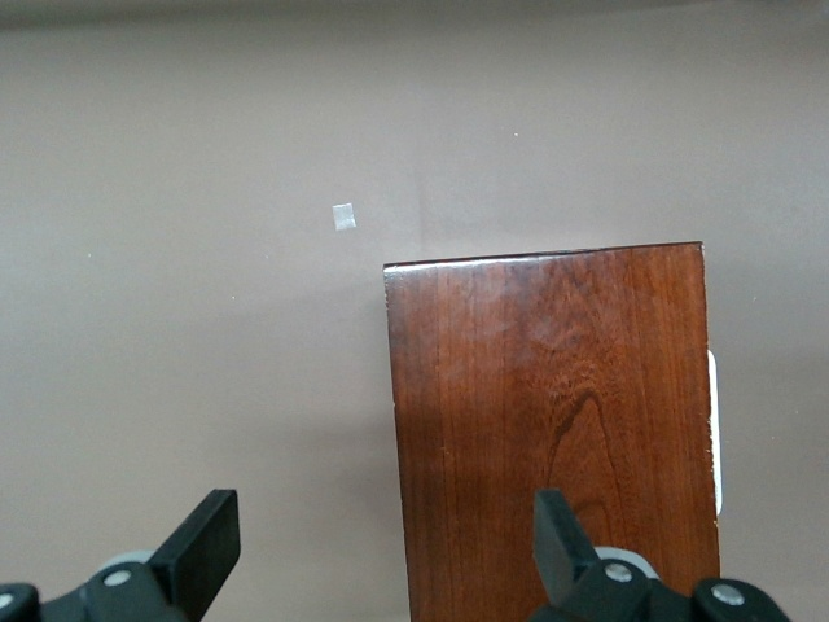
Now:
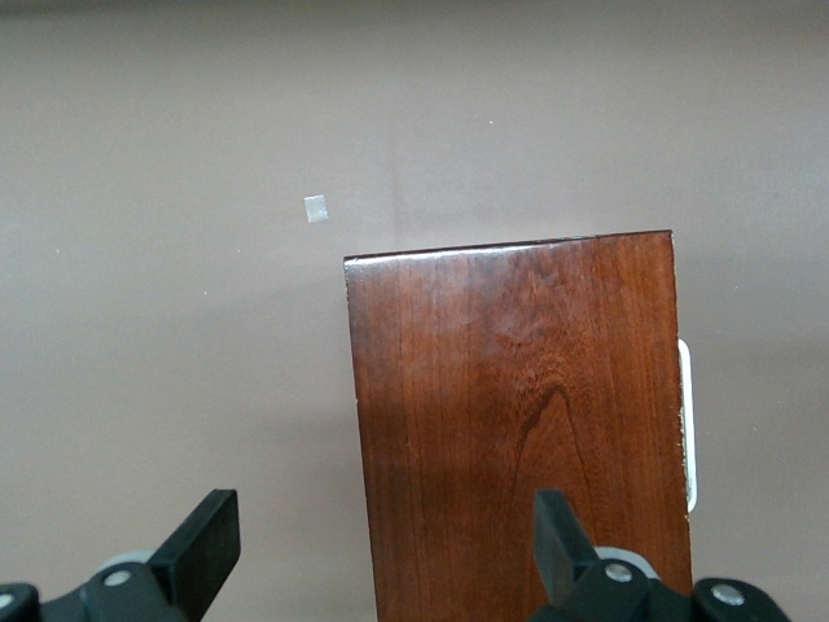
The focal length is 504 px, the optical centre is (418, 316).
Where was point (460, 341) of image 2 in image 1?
[496, 347]
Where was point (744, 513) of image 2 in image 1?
[763, 522]
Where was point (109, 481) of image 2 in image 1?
[135, 483]
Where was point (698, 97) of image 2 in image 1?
[719, 112]
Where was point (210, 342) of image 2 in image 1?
[238, 347]
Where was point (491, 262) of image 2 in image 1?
[527, 271]
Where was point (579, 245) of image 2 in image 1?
[612, 255]
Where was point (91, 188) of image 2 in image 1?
[124, 194]
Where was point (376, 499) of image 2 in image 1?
[411, 501]
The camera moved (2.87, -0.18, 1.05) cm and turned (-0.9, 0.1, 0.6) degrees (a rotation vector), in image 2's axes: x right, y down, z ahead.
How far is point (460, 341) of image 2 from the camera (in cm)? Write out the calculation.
Match in image 1: (496, 347)
Lens distortion: small
With the camera's turn undone = (496, 347) rotated by (0.9, -0.1, -0.6) degrees = (495, 338)
Shift in x = 495 - 460 = 35 px
Pixels from centre = 495 - 418 = 77 px
Depth = (focal length * move right - pixels from centre * move ahead) / shift = (504 * 2.87 - 77 * 1.05) / 35 = (1446.48 - 80.85) / 35 = 1365.63 / 35 = 39.0 cm
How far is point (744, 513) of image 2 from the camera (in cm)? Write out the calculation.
Match in image 1: (763, 522)
Lens distortion: small
With the camera's turn undone = (763, 522) rotated by (0.9, -0.1, -0.6) degrees = (762, 509)
Shift in x = 762 - 744 = 18 px
Pixels from centre = 762 - 418 = 344 px
Depth = (focal length * move right - pixels from centre * move ahead) / shift = (504 * 2.87 - 344 * 1.05) / 18 = (1446.48 - 361.2) / 18 = 1085.28 / 18 = 60.3 cm
